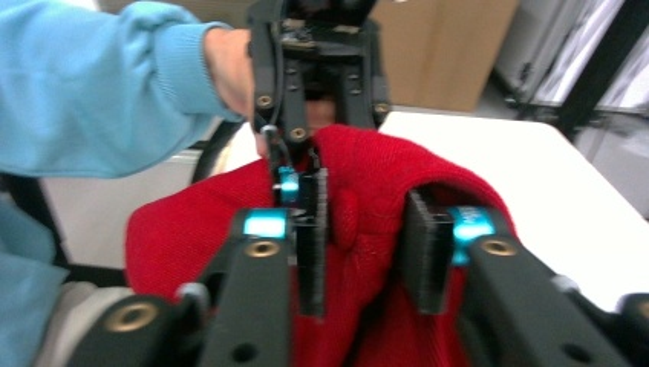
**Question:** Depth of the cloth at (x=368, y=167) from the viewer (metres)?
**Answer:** approximately 0.108 m

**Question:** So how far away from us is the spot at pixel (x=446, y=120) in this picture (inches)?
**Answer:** approximately 24.6 in

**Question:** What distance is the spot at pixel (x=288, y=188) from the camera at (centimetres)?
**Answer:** approximately 13.3 cm

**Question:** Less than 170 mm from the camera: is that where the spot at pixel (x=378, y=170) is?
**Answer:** yes

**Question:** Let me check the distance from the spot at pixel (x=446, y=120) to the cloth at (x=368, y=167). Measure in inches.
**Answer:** approximately 22.5 in

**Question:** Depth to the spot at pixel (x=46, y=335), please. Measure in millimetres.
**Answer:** approximately 417 mm

